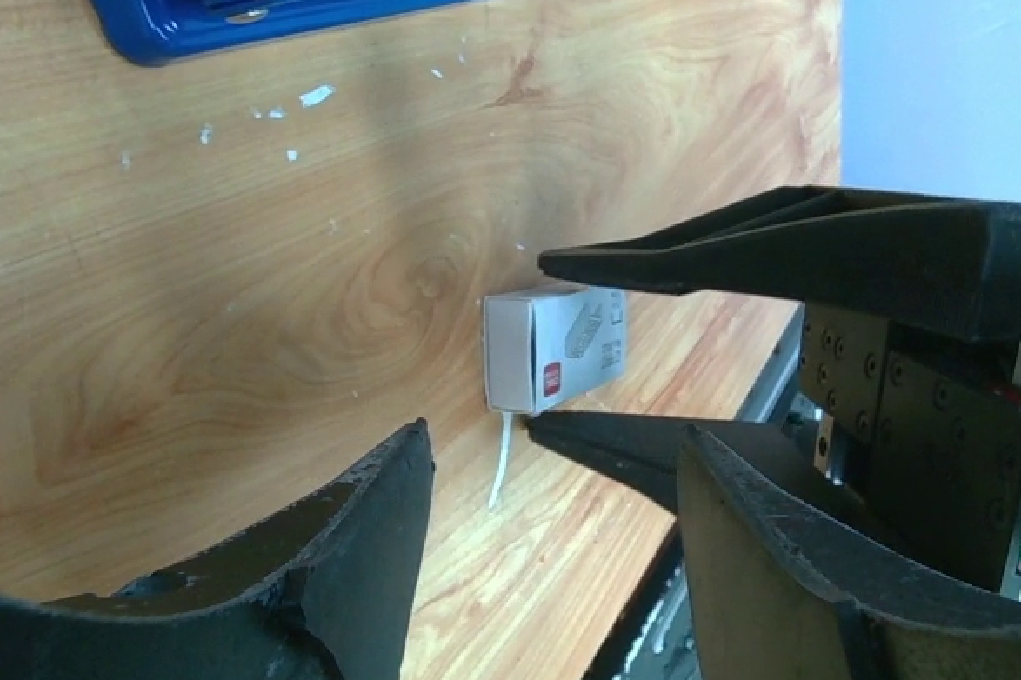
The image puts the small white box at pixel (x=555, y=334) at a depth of 19.9cm.
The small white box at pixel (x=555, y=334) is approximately 3.2cm in width.
